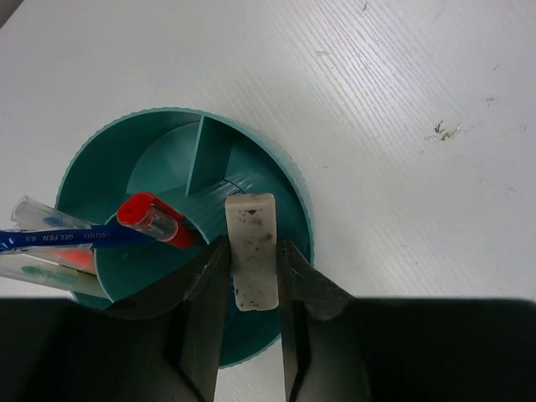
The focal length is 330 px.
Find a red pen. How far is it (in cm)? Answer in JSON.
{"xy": [144, 213], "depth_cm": 10.8}
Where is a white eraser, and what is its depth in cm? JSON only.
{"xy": [249, 213], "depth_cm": 13.4}
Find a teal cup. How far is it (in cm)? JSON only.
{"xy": [233, 157], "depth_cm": 22.9}
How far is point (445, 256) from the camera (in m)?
0.247
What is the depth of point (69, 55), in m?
0.262
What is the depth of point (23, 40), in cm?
26.6
